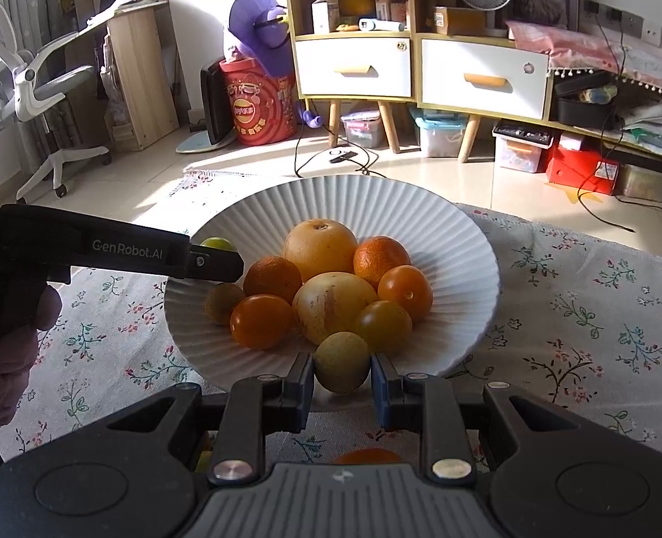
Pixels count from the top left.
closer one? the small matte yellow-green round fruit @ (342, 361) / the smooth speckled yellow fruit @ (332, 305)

small matte yellow-green round fruit

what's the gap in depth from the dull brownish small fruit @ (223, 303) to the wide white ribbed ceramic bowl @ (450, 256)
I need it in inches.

1.4

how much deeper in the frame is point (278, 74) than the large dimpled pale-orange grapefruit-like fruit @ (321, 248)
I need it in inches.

35.9

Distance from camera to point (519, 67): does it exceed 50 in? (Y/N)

N.

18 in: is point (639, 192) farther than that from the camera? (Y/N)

Y.

